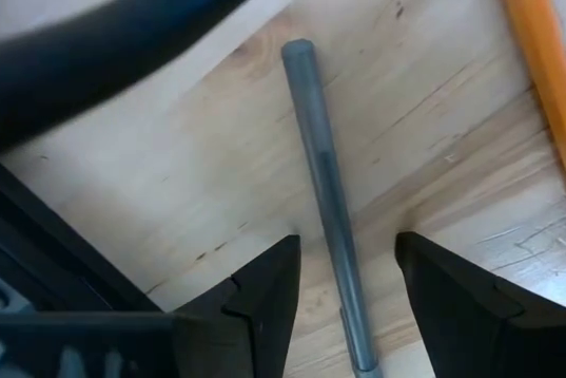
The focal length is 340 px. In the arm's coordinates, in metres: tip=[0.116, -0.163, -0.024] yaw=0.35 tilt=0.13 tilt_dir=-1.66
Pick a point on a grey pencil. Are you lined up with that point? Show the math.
Grey pencil: pixel (323, 188)
Going straight down, the gripper lands at: (355, 251)
Gap right in the picture ≈ -0.010 m
Gap up in the picture ≈ 0.025 m
Picture right, in the arm's axes = (cos(yaw), sin(yaw)) = (cos(0.35), sin(0.35)) = (0.939, 0.343)
Picture up, in the arm's axes = (-sin(yaw), cos(yaw)) = (-0.343, 0.939)
Move = gap right × picture right + gap up × picture up = -0.010 × (0.939, 0.343) + 0.025 × (-0.343, 0.939) = (-0.018, 0.020) m
Goal = tip + move = (0.116, -0.163) + (-0.018, 0.020) = (0.098, -0.143) m
Distance to move = √((-0.018)² + 0.020²) = 0.027 m
Lined up (within 0.02 m)? 0.027 ≥ 0.02, so no
